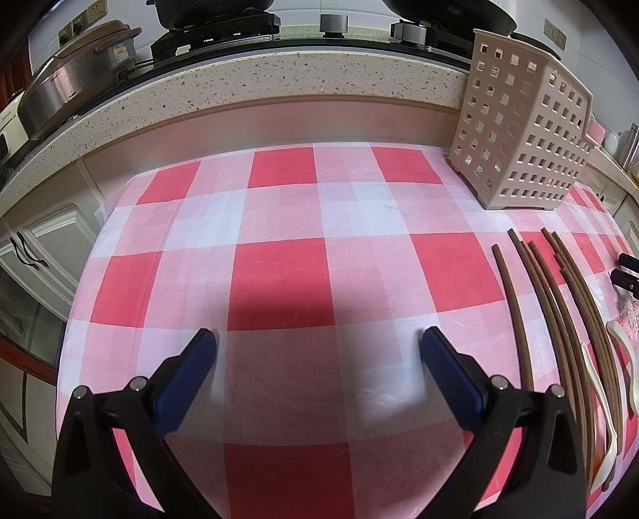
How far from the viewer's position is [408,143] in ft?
0.756

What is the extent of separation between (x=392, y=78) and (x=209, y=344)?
0.226 m

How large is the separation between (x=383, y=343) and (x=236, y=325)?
75mm

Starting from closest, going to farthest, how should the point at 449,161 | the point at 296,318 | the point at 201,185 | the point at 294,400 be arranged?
the point at 294,400 < the point at 296,318 < the point at 201,185 < the point at 449,161

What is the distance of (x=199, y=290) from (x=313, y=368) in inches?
3.07

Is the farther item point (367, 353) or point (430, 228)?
point (430, 228)

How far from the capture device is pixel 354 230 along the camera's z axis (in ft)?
0.517

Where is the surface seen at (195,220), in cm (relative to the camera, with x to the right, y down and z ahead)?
(-9.2, -3.2, 16.5)

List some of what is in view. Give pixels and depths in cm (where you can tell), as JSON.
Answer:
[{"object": "speckled stone counter", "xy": [280, 84], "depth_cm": 15.5}, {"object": "beige perforated utensil basket", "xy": [519, 132]}, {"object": "silver cooker", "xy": [68, 80]}]

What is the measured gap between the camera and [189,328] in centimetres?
11.7

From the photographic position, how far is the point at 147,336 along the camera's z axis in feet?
0.368

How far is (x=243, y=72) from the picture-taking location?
14.2 centimetres

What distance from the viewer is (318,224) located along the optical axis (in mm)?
160

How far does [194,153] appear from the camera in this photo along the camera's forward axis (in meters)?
0.213

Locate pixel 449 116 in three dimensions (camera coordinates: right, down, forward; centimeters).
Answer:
(13.3, -14.9, 19.3)

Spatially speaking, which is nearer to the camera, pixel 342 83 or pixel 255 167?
pixel 342 83

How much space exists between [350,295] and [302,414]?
66 millimetres

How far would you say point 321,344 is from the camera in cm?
11.5
